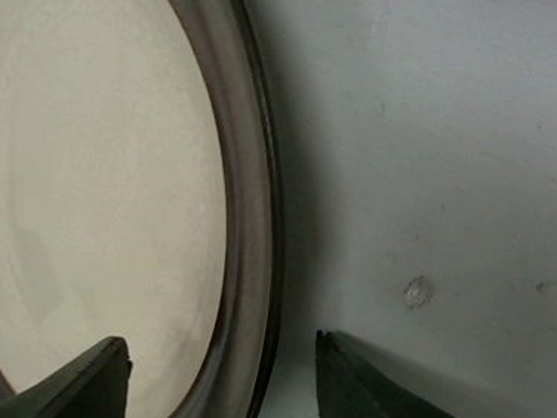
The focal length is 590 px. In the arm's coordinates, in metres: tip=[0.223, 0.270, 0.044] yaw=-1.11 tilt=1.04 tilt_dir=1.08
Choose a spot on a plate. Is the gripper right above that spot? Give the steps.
Plate: pixel (83, 196)
Going straight down, the gripper lands at: (220, 348)
Gap right in the picture ≈ -0.081 m
Gap up in the picture ≈ 0.041 m
Picture right, in the arm's axes = (cos(yaw), sin(yaw)) = (cos(-1.11), sin(-1.11)) = (0.445, -0.896)
Picture up, in the arm's axes = (-sin(yaw), cos(yaw)) = (0.896, 0.445)
Move = gap right × picture right + gap up × picture up = -0.081 × (0.445, -0.896) + 0.041 × (0.896, 0.445) = (0.001, 0.091) m
New position = tip + move = (0.223, 0.270) + (0.001, 0.091) = (0.224, 0.361) m
Length of the move = √(0.001² + 0.091²) = 0.091 m
Lined up (within 0.02 m)? 0.091 ≥ 0.02, so no
